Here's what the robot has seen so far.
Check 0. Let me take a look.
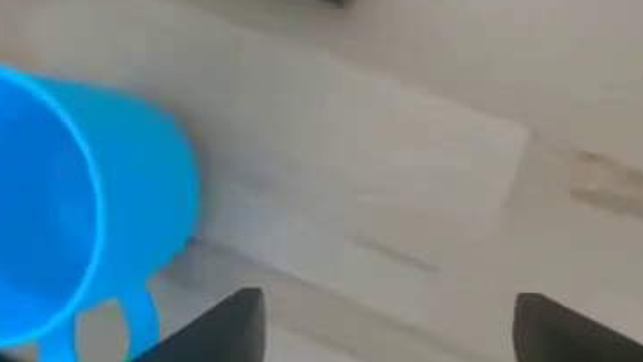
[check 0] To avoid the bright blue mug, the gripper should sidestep right.
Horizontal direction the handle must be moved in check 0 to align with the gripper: right.
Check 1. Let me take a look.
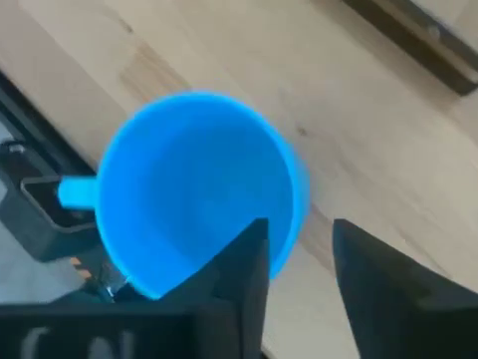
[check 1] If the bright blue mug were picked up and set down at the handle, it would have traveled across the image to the left.
